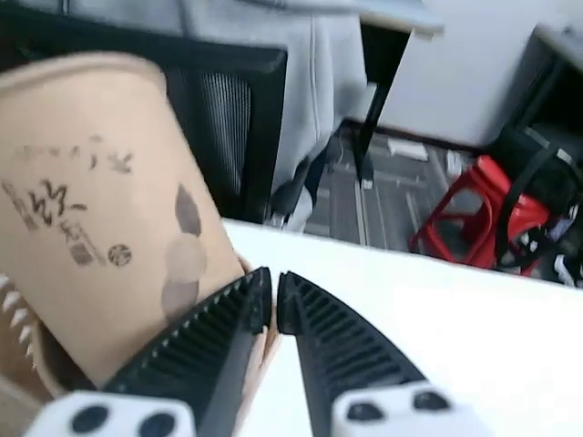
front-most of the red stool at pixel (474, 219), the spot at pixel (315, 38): the spot at pixel (315, 38)
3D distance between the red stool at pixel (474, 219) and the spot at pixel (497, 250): 208 millimeters
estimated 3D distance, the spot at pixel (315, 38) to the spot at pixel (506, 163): 853 millimeters
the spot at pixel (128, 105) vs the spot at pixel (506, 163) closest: the spot at pixel (128, 105)
